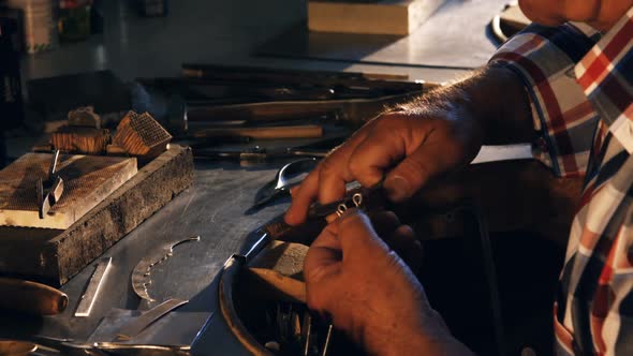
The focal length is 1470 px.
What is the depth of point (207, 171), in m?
1.350
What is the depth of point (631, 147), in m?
1.013
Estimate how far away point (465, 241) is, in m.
1.321
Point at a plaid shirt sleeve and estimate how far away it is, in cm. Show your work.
Pixel: (555, 92)
Edge pixels: (541, 26), (572, 175)
Size in the image = sqrt((572 - 541)^2 + (175 - 26)^2) = 152 px
Physical size: about 13.5 cm
Distance from the camera = focal length * physical size / size in the image = 1470 * 13.5 / 152 = 130.6 cm
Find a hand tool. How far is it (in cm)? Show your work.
Pixel: (305, 78)
Edge pixels: (182, 70), (425, 87)
Size in the image = sqrt((425 - 182)^2 + (87 - 70)^2) = 244 px
Physical size: about 25.3 cm
Distance from the camera = focal length * physical size / size in the image = 1470 * 25.3 / 244 = 152.4 cm
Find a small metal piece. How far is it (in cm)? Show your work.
Pixel: (147, 319)
Edge pixels: (113, 340), (188, 300)
Size in the image = sqrt((188 - 113)^2 + (340 - 300)^2) = 85 px
Physical size: about 6.2 cm
Distance from the camera = focal length * physical size / size in the image = 1470 * 6.2 / 85 = 107.2 cm
